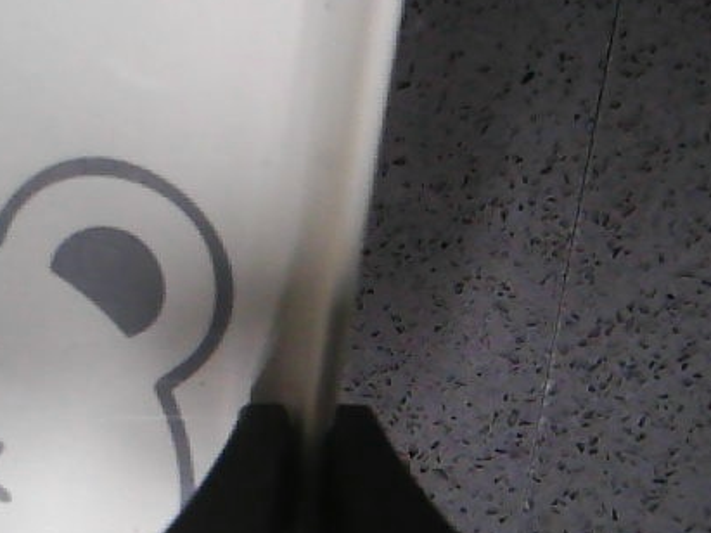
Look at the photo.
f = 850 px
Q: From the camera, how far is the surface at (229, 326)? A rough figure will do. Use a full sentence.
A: The image puts the surface at (229, 326) at a depth of 5 inches.
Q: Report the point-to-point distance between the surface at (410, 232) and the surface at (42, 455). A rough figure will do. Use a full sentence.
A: Between the surface at (410, 232) and the surface at (42, 455), the distance is 5 inches.
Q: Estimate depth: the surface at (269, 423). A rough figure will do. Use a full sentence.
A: The image puts the surface at (269, 423) at a depth of 4 inches.
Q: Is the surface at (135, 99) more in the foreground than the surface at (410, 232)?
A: yes
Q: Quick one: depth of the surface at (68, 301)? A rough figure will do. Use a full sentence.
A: Seen from the camera, the surface at (68, 301) lies at a depth of 5 inches.
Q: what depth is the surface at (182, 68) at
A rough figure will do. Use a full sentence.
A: The depth of the surface at (182, 68) is 5 inches.
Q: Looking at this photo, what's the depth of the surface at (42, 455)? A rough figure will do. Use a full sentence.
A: The depth of the surface at (42, 455) is 5 inches.
